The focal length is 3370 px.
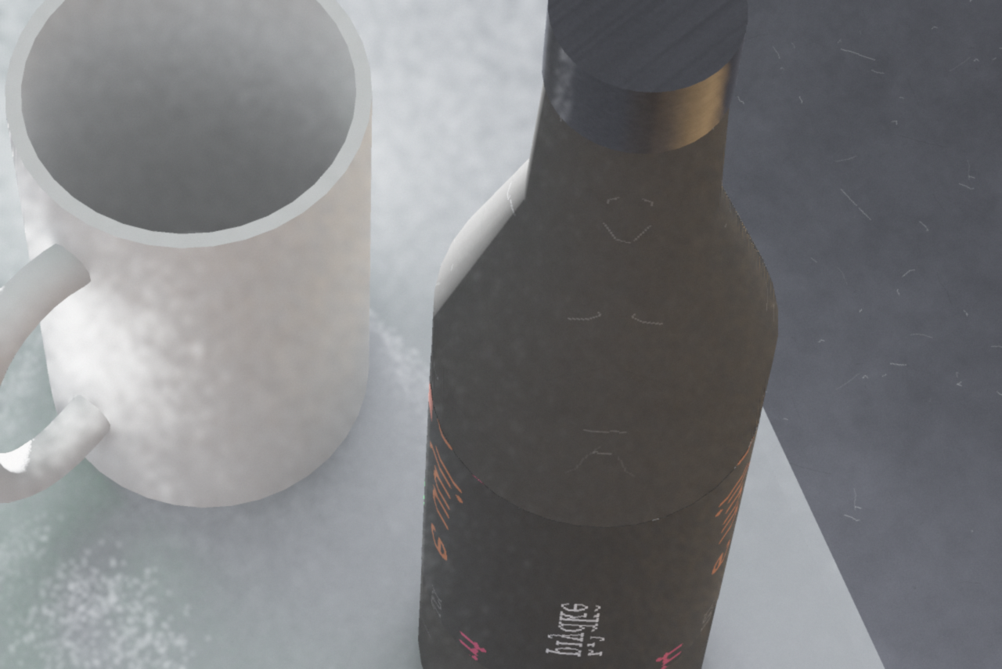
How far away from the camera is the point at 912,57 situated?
2173mm

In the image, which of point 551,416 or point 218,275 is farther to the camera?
point 218,275

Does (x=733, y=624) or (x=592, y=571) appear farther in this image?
(x=733, y=624)

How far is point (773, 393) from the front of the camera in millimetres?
2050

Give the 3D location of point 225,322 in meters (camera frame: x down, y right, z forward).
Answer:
(-0.002, -0.053, 0.646)

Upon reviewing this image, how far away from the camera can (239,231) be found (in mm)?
622

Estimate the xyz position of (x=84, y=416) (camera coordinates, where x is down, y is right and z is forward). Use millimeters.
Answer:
(17, -85, 690)

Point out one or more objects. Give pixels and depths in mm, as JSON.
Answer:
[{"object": "bottle", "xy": [598, 361], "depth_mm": 553}]

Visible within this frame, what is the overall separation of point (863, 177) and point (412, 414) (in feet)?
4.68

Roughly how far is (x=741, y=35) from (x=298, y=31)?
18.0 cm

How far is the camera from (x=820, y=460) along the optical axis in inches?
79.90

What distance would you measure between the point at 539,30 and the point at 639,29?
27.9 cm

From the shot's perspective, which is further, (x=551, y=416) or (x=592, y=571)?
(x=592, y=571)

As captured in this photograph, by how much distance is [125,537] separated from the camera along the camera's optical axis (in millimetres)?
711

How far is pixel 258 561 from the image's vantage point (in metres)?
0.71

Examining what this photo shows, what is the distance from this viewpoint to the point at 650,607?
0.62 m

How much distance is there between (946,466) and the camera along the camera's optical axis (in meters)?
2.03

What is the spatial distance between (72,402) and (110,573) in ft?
0.13
